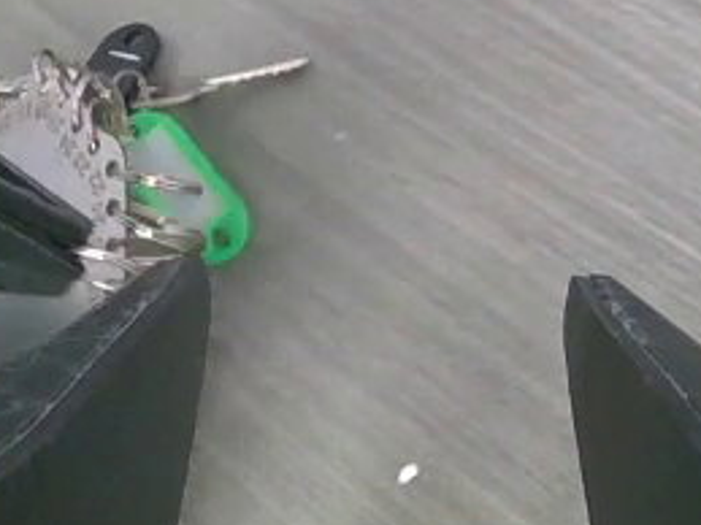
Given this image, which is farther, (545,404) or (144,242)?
(545,404)

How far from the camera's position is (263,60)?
31.4 cm

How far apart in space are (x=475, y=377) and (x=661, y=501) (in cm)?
18.2

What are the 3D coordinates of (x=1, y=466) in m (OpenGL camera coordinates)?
(-0.026, -0.015, -0.082)

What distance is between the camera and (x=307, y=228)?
11.73 inches

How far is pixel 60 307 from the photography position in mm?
299

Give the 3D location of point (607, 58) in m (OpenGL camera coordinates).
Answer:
(0.073, 0.058, -0.294)

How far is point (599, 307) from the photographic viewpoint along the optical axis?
12.6 centimetres

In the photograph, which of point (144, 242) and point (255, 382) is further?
point (255, 382)

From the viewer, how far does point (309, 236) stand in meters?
0.297

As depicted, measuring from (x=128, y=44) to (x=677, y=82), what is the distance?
0.160m

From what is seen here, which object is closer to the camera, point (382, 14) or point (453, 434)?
point (453, 434)

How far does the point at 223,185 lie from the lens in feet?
0.907

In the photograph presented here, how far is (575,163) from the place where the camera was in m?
0.288

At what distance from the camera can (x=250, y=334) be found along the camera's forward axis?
11.57 inches

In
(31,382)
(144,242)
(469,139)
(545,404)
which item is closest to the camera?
(31,382)

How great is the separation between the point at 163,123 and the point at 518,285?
10.2 cm

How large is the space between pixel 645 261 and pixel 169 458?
0.178 meters

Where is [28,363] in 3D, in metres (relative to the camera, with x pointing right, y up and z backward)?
(-0.032, -0.010, -0.108)

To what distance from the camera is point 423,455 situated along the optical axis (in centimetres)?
27.7

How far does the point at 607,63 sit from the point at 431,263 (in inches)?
2.98

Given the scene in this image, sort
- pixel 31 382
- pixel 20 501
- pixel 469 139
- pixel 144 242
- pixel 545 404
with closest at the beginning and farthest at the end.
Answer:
1. pixel 20 501
2. pixel 31 382
3. pixel 144 242
4. pixel 545 404
5. pixel 469 139

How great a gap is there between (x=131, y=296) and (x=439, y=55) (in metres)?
0.190
